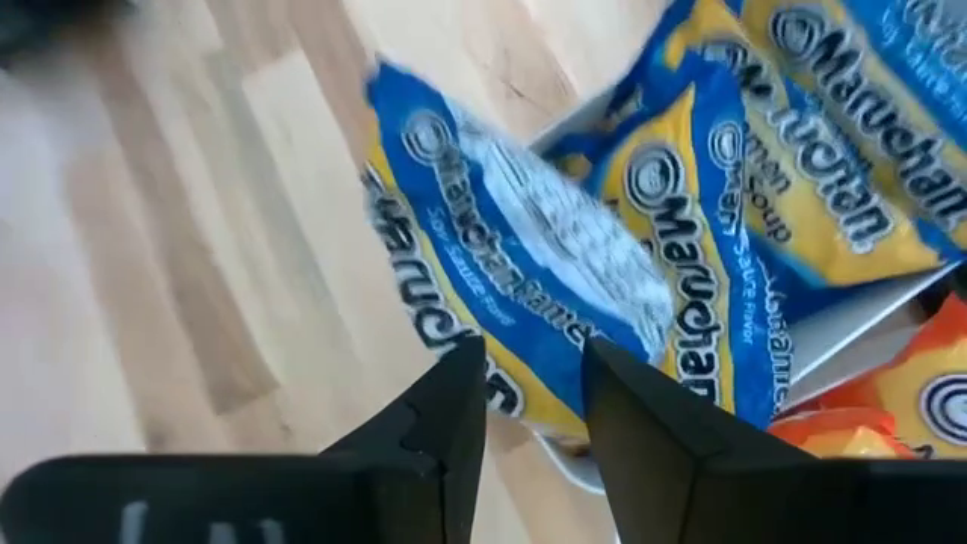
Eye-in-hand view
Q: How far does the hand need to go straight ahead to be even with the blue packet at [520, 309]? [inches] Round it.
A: That'd be 1 inch.
